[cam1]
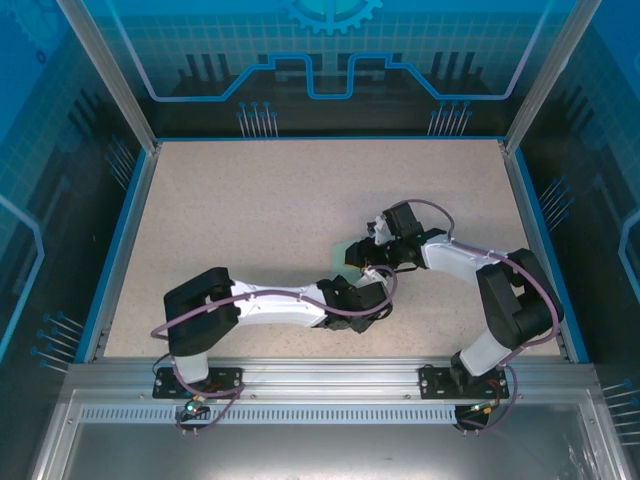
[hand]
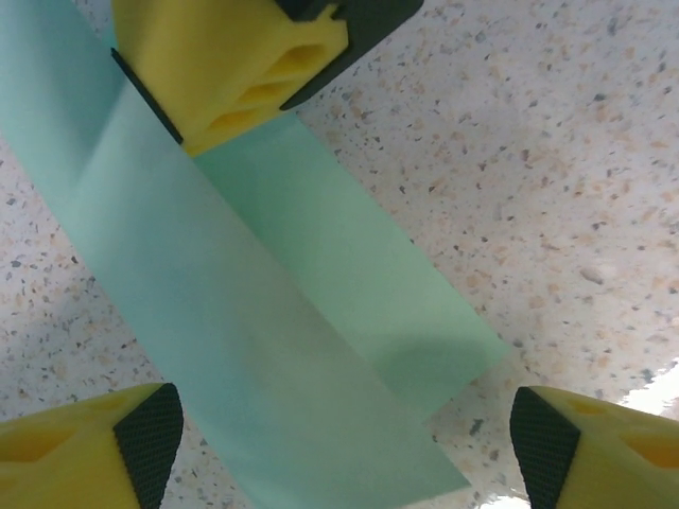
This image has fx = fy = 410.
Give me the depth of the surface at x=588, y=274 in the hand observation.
117mm
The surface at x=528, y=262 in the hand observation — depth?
121mm
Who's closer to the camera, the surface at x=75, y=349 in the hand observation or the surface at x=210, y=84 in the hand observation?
The surface at x=210, y=84 in the hand observation
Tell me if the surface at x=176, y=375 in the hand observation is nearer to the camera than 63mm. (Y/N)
N
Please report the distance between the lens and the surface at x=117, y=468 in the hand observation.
69mm
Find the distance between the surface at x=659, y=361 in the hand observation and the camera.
111mm
